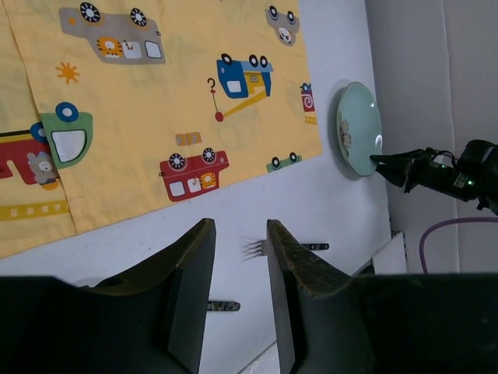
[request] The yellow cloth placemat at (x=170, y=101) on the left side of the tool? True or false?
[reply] True.
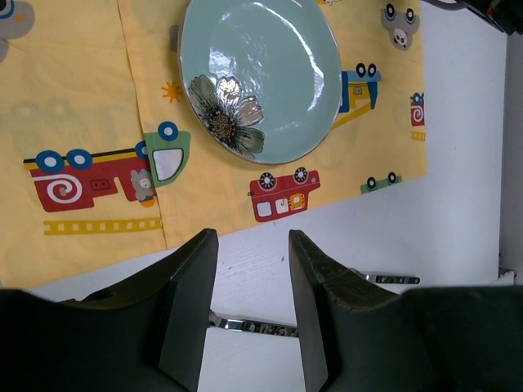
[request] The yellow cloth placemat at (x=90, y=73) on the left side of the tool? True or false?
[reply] True.
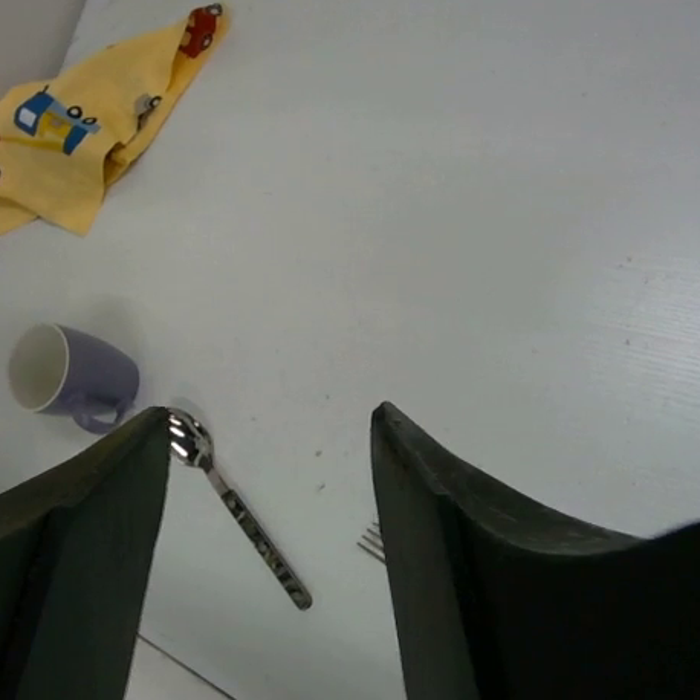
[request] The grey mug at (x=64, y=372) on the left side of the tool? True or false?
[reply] True.
